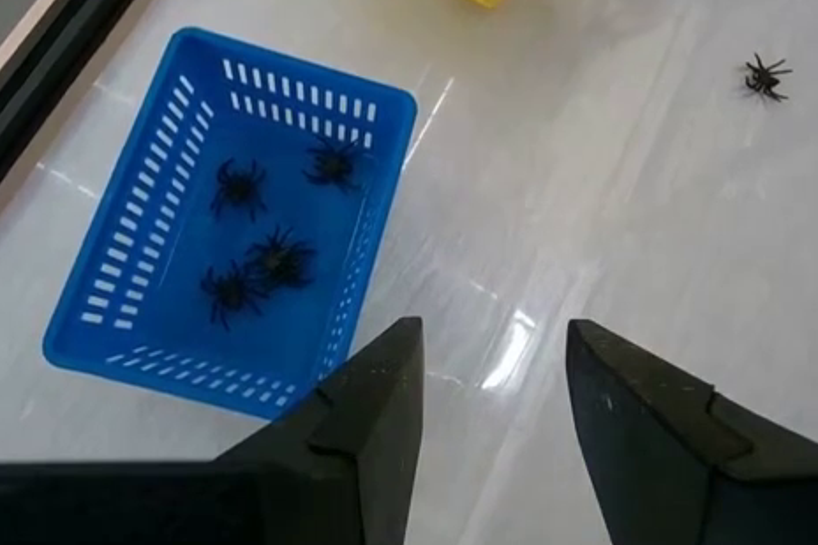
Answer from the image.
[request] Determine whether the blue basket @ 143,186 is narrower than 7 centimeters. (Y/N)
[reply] N.
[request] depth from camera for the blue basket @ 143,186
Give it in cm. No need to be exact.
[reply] 25 centimeters.
